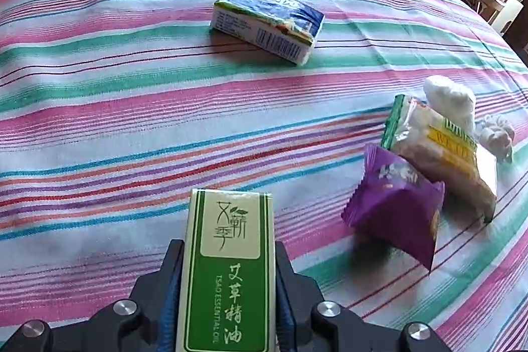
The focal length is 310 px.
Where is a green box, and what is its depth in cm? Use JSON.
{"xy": [225, 319], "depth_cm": 8.2}
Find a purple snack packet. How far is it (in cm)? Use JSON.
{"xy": [395, 204], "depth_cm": 12.4}
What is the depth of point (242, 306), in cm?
8.5
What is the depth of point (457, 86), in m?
0.177
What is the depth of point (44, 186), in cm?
12.7
